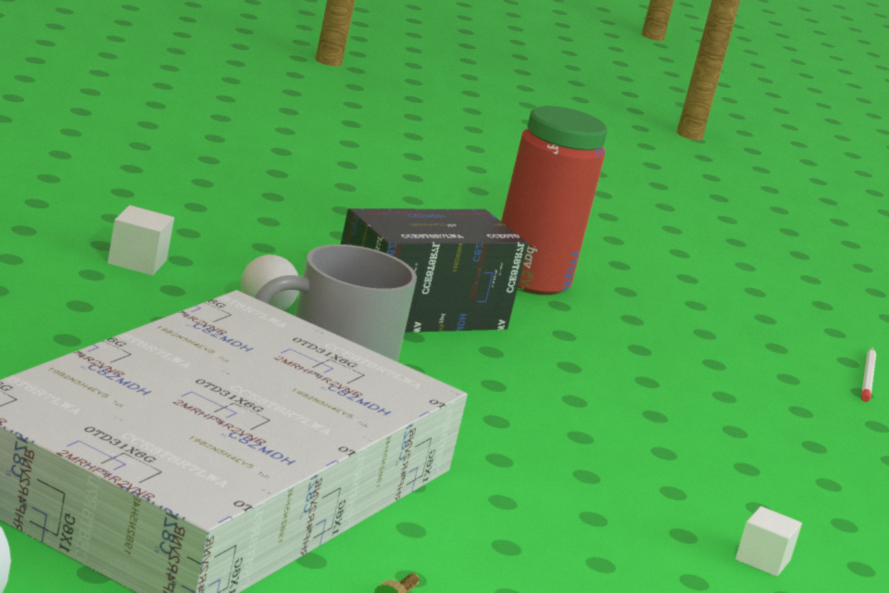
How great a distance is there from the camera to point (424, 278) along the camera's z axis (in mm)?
1591

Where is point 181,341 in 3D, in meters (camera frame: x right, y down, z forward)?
(-0.166, 0.028, 1.367)

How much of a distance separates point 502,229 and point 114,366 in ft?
1.371

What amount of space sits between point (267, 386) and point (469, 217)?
1.180 ft

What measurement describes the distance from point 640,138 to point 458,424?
0.857m

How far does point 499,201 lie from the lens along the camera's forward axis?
1.923 m

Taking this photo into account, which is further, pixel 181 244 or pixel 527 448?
pixel 181 244

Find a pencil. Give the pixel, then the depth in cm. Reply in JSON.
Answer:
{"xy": [869, 375], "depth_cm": 170.7}

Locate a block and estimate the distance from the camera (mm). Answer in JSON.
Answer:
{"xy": [768, 541], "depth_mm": 1367}

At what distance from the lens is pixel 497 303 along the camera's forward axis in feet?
5.367

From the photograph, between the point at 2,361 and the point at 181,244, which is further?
the point at 181,244

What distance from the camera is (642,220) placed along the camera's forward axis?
1.960 m

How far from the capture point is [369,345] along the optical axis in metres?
1.474

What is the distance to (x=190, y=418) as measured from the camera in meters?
1.271

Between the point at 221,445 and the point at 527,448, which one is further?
the point at 527,448

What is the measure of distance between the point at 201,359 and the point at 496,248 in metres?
0.333

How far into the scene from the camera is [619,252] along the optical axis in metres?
1.867

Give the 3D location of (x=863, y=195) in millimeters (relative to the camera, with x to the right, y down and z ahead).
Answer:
(421, -102, 2180)

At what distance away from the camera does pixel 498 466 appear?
1431mm
